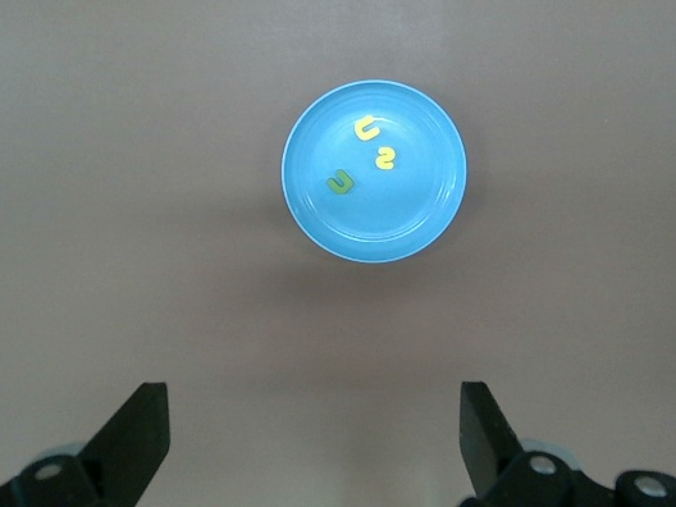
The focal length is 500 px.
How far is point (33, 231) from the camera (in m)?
0.568
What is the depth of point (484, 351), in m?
0.597
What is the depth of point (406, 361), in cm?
60.1
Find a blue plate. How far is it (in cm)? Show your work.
Location: (373, 173)
Opposite edges: (282, 171), (465, 171)
Size in pixels = 465 - 282 = 183 px
Actual size: about 19.5 cm
Distance = focal length * actual size / size in pixels = 500 * 19.5 / 183 = 53.3 cm
